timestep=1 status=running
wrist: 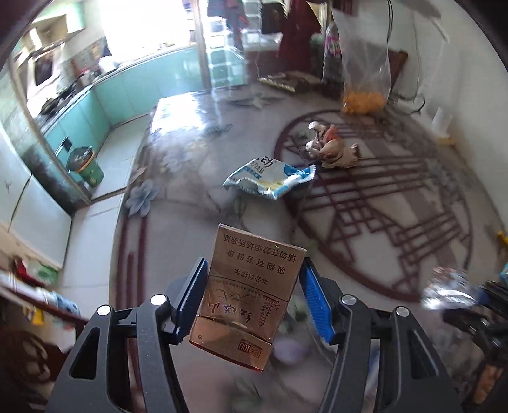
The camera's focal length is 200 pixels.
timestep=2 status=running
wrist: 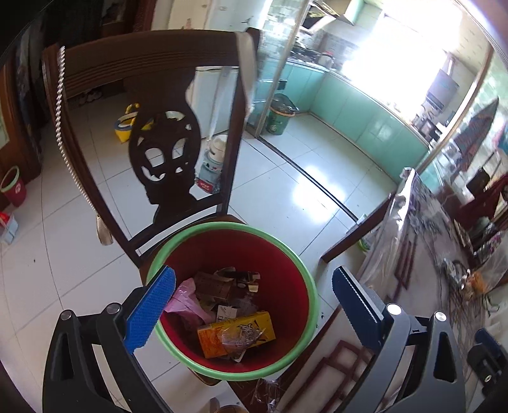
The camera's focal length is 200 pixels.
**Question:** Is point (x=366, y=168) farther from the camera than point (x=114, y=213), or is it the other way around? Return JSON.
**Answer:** {"estimate": "point (x=366, y=168)"}

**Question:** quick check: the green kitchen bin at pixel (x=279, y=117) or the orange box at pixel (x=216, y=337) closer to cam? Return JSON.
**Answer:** {"estimate": "orange box"}

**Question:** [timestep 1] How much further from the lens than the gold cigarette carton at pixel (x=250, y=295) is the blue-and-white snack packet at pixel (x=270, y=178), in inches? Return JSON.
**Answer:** {"estimate_in": 5.8}

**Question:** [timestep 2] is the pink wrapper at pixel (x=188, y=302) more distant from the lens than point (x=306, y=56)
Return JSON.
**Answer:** {"estimate": false}

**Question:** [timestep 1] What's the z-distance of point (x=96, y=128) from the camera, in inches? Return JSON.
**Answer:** {"estimate_in": 62.4}

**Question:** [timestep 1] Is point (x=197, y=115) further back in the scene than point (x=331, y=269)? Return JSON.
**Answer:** {"estimate": true}

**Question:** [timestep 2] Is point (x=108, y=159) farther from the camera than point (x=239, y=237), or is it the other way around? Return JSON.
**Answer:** {"estimate": "point (x=108, y=159)"}

